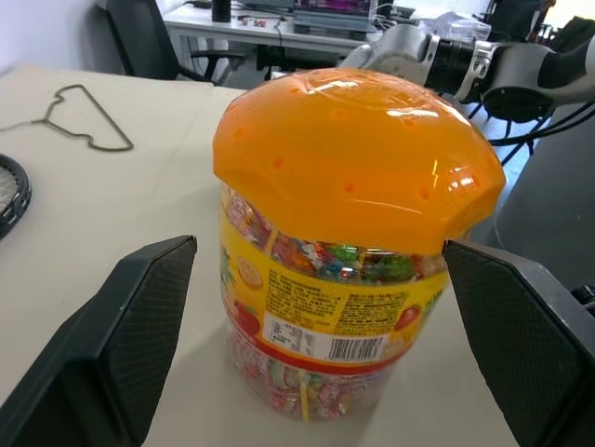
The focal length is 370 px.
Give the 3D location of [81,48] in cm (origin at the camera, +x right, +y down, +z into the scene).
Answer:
(-52.6, -43.1, 88.6)

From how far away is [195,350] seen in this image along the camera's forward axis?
268 millimetres

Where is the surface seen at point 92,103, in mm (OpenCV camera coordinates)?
(-333, -198, 592)

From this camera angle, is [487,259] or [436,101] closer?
[487,259]

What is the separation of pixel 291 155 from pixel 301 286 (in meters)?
0.06

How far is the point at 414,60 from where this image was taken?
38.7 centimetres

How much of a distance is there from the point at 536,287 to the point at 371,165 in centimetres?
6.8

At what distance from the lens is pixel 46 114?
0.55 m

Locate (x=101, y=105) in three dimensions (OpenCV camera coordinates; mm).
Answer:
(-316, -193, 589)

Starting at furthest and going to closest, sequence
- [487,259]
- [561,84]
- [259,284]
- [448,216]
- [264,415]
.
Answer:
[561,84]
[264,415]
[259,284]
[448,216]
[487,259]

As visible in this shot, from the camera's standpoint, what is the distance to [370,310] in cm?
15.8

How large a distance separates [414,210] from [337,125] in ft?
0.14

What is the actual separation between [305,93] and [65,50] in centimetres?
94.6

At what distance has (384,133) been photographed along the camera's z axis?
0.430 ft

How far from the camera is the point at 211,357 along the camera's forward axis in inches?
10.47

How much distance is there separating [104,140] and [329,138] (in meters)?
0.48

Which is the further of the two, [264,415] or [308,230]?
[264,415]

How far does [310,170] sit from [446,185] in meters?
0.05

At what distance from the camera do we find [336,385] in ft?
0.68

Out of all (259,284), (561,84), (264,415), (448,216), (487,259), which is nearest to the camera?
(487,259)

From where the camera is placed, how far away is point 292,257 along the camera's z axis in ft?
0.49

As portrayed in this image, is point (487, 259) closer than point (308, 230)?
Yes

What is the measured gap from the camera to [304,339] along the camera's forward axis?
0.18 m
